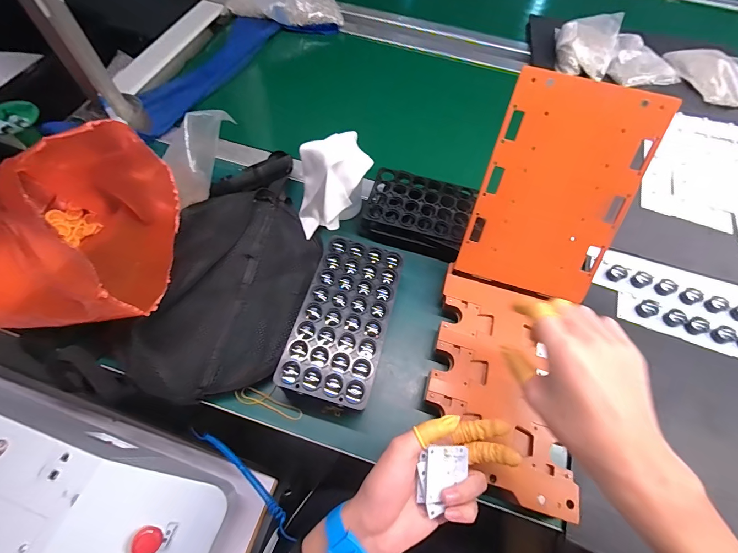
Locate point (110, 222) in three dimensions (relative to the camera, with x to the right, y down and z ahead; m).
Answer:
(-0.337, -0.070, 0.438)

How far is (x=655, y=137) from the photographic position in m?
0.349

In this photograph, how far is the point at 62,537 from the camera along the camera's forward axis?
1.105ft

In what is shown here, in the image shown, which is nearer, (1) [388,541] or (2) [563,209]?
(1) [388,541]

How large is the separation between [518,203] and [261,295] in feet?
1.110

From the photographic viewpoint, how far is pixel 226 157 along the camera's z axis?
54.4 centimetres

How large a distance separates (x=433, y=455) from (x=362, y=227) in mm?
311

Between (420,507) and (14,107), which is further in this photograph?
(14,107)

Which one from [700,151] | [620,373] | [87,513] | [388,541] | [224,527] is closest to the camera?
[620,373]

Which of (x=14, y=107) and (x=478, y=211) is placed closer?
(x=478, y=211)

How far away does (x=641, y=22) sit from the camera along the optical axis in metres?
0.996

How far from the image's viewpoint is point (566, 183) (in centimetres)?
37.9

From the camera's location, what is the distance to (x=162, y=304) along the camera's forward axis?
39.4 centimetres

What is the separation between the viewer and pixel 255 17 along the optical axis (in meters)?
0.748

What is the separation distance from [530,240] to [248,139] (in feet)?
3.428

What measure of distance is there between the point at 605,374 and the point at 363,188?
37.2cm

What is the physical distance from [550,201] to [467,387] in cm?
23.3

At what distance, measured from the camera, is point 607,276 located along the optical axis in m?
0.477

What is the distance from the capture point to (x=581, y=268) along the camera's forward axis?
0.401 meters

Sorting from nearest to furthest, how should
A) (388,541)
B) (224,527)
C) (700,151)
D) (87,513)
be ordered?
(388,541) < (87,513) < (224,527) < (700,151)

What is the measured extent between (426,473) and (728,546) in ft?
0.642

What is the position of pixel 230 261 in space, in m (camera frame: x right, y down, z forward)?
(-0.181, -0.020, 0.439)

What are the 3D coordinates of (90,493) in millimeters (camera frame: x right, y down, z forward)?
(-295, 230, 355)
